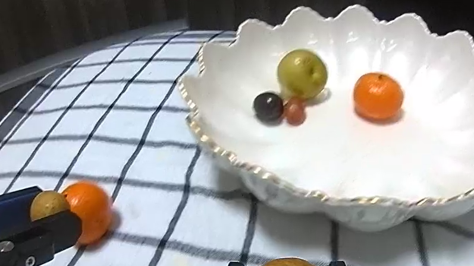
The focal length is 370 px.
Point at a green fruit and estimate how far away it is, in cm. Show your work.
Pixel: (301, 71)
Edges: (278, 67), (326, 79)
Apparent span = √((326 - 278)² + (79 - 67)²) = 49 px
Real span ≈ 4.6 cm
Depth = focal length × real span / apparent span = 370 × 4.6 / 49 = 34.7 cm
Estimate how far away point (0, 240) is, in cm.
10.9
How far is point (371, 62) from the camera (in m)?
0.375
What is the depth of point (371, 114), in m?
0.315
